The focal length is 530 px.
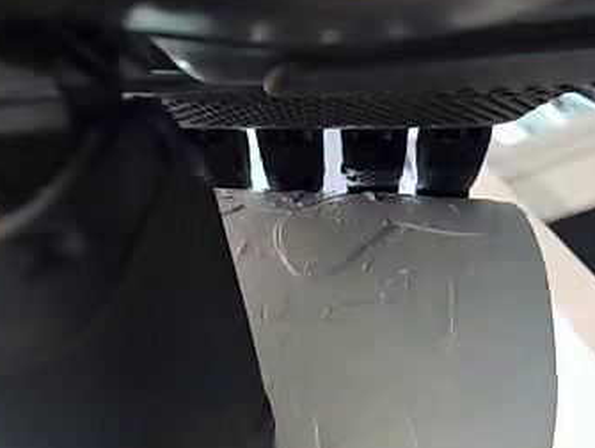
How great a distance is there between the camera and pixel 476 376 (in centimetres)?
9.9

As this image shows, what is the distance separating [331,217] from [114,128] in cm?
6.5

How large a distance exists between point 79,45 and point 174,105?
0.102 feet

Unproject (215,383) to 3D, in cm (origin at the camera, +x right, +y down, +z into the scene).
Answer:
(-0.9, 1.9, 6.5)

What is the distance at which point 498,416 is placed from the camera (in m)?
0.10

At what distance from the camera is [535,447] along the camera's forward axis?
10.0cm

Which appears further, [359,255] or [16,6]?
[359,255]

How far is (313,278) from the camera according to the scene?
0.10 m

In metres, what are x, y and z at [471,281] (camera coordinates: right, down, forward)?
(0.035, 0.012, 0.104)

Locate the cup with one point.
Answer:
(400, 335)

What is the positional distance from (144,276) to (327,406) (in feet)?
0.18

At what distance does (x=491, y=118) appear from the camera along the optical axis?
85 mm

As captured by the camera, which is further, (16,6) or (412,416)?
(412,416)

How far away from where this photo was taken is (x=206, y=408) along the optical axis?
0.209ft

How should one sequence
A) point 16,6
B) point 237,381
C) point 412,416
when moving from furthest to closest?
point 412,416
point 237,381
point 16,6

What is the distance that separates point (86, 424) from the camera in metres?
0.05

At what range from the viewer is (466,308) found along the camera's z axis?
10.2 centimetres

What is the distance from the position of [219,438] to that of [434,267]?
5.6cm
